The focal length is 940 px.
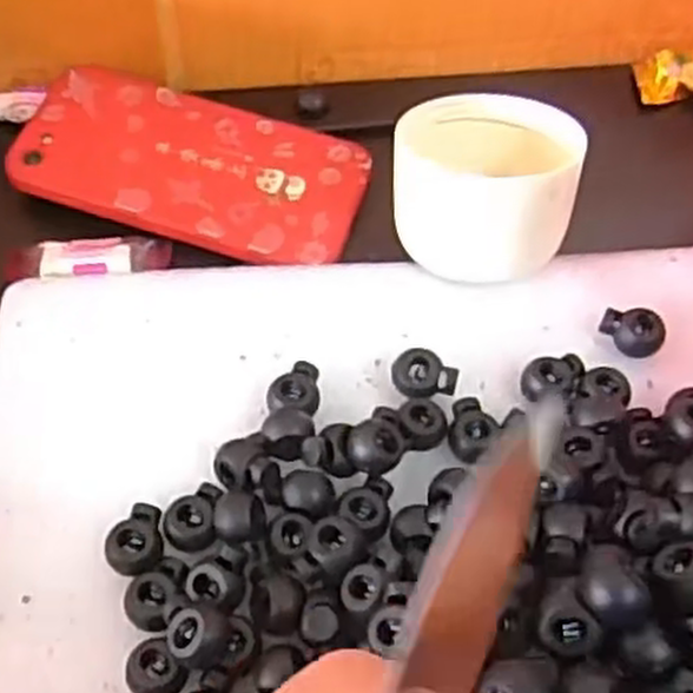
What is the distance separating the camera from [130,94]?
1.302 ft

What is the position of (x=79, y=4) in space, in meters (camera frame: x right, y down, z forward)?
(-0.110, -0.141, 0.388)

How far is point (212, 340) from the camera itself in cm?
34.2

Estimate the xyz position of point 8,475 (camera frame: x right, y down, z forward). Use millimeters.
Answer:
(-113, 43, 308)

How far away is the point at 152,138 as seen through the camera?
0.386m

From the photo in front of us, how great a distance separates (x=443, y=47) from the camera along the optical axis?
428mm

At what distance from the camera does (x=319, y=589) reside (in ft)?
0.916

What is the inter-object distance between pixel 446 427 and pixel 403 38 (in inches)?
7.63

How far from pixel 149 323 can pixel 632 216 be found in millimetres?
204

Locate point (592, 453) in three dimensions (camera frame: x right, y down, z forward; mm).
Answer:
(77, 33, 295)

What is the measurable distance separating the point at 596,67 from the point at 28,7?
0.255 meters

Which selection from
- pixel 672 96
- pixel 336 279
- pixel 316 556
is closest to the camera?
pixel 316 556

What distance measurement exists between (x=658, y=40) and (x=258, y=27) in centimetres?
18.4

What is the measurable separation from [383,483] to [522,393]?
64mm

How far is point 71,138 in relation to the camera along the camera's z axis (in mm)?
383

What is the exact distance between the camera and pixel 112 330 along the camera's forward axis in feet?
1.124

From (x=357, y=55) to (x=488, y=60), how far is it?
0.203ft

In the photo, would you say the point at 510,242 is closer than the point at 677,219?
Yes

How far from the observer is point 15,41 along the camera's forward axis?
39.9cm

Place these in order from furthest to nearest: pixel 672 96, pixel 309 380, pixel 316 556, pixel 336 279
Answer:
pixel 672 96, pixel 336 279, pixel 309 380, pixel 316 556

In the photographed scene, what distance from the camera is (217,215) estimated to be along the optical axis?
1.214ft

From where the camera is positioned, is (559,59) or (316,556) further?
(559,59)

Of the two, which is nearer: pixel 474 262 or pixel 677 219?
pixel 474 262
